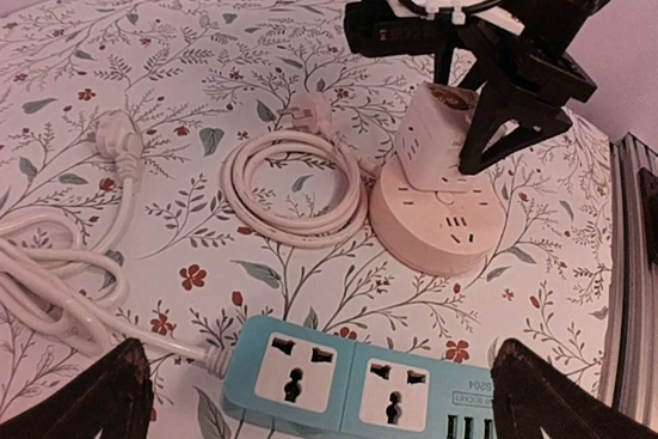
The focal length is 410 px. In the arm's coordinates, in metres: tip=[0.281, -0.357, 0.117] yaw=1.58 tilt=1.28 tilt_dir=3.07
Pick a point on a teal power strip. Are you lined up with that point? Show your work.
Teal power strip: pixel (297, 380)
Going straight down, the gripper lands at: (264, 436)
Gap right in the image ≈ 0.011 m
Gap up in the image ≈ 0.024 m
Image right, in the arm's axes = (cos(yaw), sin(yaw)) = (cos(1.58), sin(1.58)) = (-0.009, 1.000)
Image up, in the arm's axes = (-sin(yaw), cos(yaw)) = (-1.000, -0.009)
Move = gap right * image right + gap up * image up = 0.011 * (-0.009, 1.000) + 0.024 * (-1.000, -0.009) = (-0.024, 0.011) m
Target = tip + move = (0.281, -0.357) + (-0.024, 0.011) = (0.257, -0.346) m
Distance to move = sqrt((-0.024)^2 + 0.011^2) = 0.026 m
Lined up (within 0.02 m)? 0.026 >= 0.02, so no
